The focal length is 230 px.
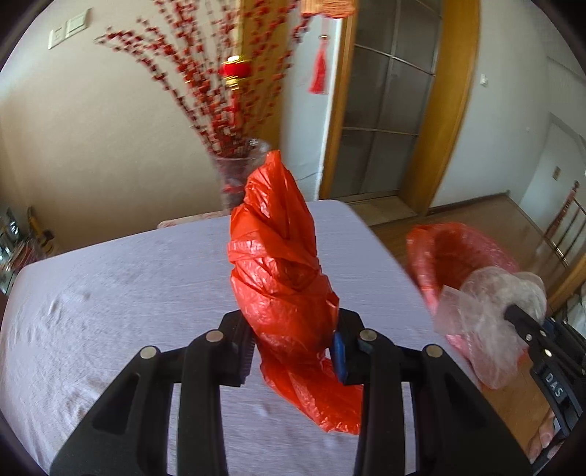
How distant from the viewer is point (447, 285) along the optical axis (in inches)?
16.31

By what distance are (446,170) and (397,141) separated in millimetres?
435

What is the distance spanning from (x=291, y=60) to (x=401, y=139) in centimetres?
109.9

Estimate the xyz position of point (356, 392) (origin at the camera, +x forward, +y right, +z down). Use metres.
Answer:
(0.086, 0.031, 0.073)

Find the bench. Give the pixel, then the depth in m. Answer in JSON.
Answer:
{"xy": [110, 293], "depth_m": 0.211}

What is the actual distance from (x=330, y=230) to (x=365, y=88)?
1143 mm

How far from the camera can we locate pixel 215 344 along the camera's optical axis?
2.78 inches

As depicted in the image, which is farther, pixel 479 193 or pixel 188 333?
pixel 479 193

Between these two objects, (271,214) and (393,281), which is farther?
(393,281)

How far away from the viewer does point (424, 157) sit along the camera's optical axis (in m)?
1.362

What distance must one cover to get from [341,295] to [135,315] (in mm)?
239

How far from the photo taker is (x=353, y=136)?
122.4 cm

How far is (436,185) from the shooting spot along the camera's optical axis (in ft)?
4.439

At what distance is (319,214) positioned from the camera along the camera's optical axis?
13.91 inches

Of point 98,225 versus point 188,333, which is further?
point 98,225

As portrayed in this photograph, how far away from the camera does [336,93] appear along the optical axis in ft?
2.333

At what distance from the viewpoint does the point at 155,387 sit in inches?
1.99

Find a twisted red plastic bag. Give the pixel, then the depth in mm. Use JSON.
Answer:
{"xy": [282, 271], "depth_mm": 82}

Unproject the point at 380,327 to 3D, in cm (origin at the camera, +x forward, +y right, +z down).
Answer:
(21.8, 9.6, 9.6)
